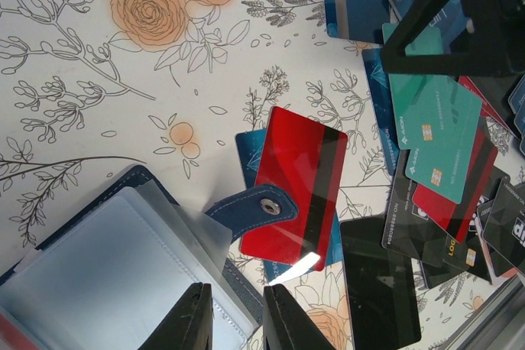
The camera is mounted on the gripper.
Input: Would it be wrong to deny that the black card at (385,324) is to the right of the red card at (304,148), from the camera's perspective?
Output: yes
Input: Would the black card at (385,324) have to move rightward in the image to sit directly above or below the red card at (304,148)?
Output: no
Input: If pixels are streamed from the bottom row upward, does the red card at (304,148) arrive before the black card at (385,324)?
Output: no
